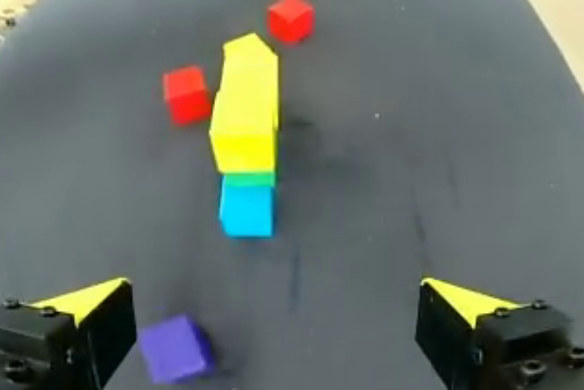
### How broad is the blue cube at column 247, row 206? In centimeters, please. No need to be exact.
3 cm

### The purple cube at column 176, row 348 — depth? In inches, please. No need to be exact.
7 in

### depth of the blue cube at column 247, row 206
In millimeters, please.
231 mm

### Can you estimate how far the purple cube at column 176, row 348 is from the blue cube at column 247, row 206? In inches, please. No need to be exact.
4 in

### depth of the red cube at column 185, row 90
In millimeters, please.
289 mm

